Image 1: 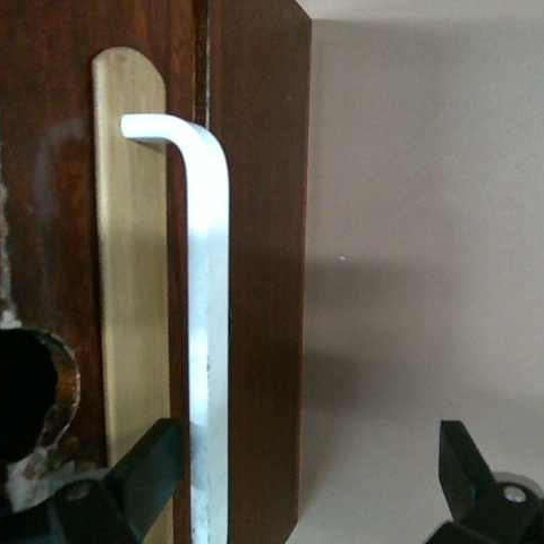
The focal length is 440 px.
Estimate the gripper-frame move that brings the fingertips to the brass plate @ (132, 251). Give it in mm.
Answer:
57 millimetres to the left, 72 millimetres up, 15 millimetres back.
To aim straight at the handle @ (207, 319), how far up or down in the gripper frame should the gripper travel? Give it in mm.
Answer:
51 millimetres up.
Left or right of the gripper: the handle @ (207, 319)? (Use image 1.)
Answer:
Left.
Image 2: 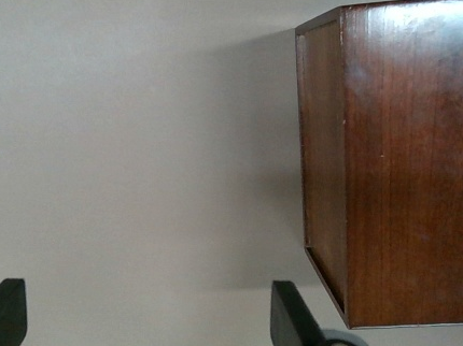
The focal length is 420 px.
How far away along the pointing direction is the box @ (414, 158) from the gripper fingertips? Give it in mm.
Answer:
About 257 millimetres.
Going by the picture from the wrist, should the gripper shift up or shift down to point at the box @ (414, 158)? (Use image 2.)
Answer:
Up.
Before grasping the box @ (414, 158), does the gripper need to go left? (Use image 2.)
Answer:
Nope.
